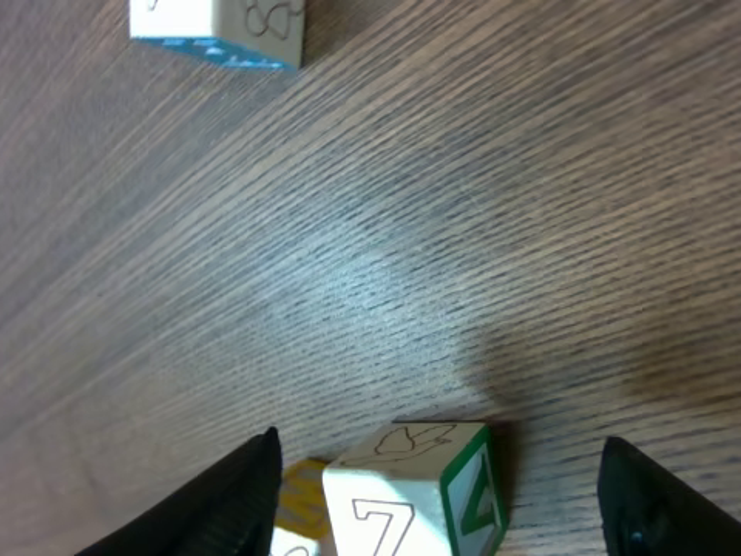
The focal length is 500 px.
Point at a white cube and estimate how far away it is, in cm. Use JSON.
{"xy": [244, 33], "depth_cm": 11.7}
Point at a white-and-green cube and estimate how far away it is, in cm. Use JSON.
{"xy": [411, 485], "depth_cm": 10.1}
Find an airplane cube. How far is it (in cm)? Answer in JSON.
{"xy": [301, 525], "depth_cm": 12.1}
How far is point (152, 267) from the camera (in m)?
0.174
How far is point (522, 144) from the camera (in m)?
0.113
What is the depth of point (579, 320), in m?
0.113
